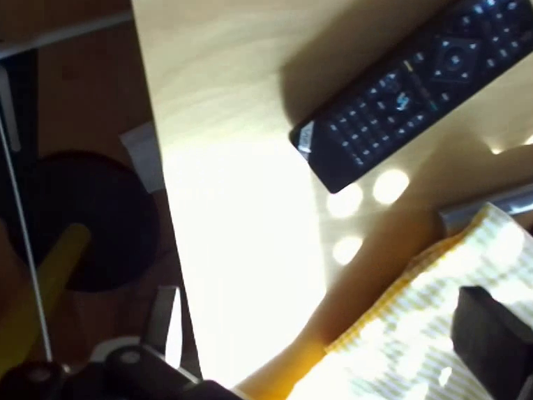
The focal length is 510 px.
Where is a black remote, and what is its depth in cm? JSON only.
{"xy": [483, 33], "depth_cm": 30.4}
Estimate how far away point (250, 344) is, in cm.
44.1
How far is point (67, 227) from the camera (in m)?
1.196
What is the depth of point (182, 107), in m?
0.357
